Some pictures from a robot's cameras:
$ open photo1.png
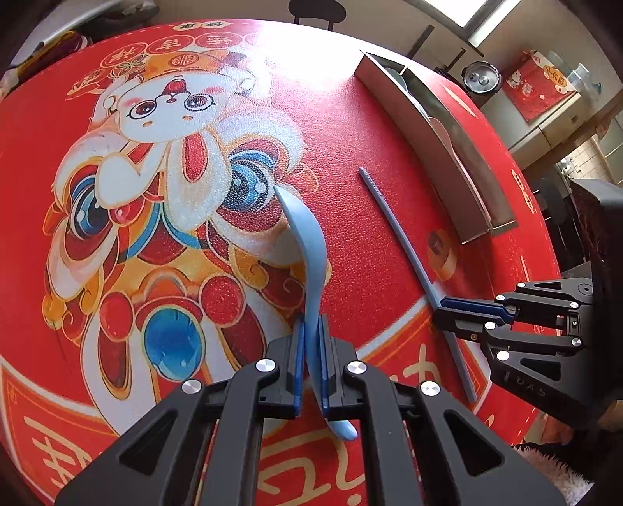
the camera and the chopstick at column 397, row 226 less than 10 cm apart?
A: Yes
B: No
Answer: B: No
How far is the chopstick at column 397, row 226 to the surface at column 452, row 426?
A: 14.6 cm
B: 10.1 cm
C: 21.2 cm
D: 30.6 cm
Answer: A: 14.6 cm
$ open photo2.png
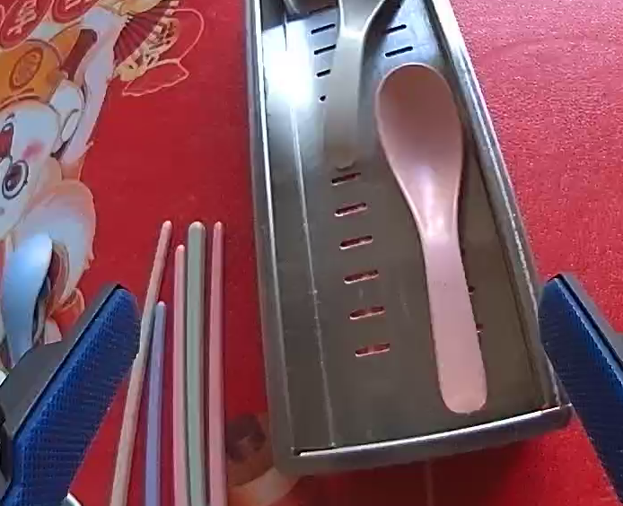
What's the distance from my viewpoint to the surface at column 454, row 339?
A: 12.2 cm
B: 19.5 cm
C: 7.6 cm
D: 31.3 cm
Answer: B: 19.5 cm
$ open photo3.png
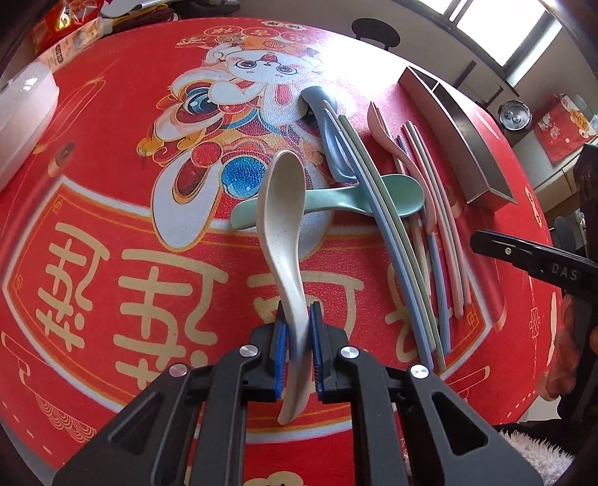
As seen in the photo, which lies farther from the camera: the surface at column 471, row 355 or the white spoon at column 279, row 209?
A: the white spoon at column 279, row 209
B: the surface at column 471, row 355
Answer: B: the surface at column 471, row 355
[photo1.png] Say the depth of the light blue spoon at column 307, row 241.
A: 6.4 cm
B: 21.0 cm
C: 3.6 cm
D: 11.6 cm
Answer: D: 11.6 cm
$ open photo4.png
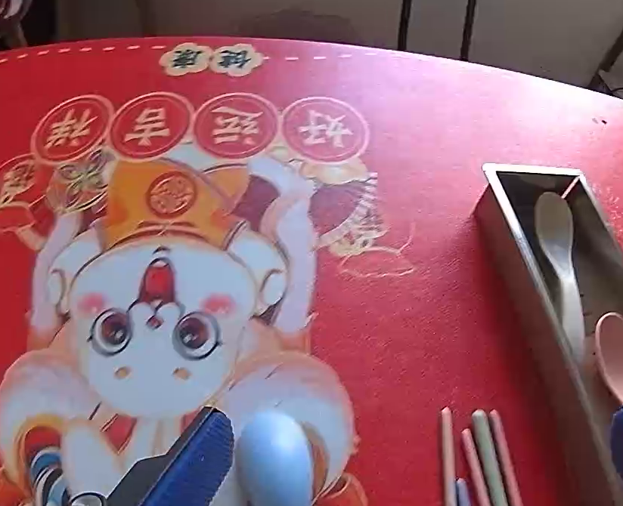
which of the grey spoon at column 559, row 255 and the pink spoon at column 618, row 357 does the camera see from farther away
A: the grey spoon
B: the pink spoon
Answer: A: the grey spoon
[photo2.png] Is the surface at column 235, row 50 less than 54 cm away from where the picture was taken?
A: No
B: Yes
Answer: B: Yes
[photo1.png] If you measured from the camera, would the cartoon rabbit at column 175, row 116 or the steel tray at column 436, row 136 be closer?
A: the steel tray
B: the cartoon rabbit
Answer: B: the cartoon rabbit
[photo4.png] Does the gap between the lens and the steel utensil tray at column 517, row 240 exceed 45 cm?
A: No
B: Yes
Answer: A: No
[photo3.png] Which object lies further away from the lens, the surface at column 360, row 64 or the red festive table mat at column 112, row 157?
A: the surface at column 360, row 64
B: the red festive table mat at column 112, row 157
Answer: A: the surface at column 360, row 64
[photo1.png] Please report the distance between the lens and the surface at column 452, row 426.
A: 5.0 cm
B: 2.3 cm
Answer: A: 5.0 cm
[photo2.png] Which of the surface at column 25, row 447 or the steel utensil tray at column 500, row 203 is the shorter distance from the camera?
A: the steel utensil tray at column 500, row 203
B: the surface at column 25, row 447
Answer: B: the surface at column 25, row 447
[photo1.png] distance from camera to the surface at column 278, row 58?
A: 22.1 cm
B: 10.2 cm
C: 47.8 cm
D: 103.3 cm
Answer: A: 22.1 cm
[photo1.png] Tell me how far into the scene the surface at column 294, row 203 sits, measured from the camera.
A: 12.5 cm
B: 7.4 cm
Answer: A: 12.5 cm
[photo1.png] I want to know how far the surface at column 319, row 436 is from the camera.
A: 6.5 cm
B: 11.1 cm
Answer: B: 11.1 cm
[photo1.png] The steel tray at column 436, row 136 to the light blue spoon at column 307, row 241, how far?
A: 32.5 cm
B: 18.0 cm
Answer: B: 18.0 cm
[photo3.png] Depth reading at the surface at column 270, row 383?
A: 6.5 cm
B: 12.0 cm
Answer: A: 6.5 cm
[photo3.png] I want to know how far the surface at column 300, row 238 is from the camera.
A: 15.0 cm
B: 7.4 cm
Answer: A: 15.0 cm
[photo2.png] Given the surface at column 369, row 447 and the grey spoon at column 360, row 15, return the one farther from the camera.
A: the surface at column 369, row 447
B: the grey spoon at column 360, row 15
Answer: B: the grey spoon at column 360, row 15
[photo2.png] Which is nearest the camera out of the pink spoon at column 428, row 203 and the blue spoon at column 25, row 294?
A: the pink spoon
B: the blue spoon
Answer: A: the pink spoon
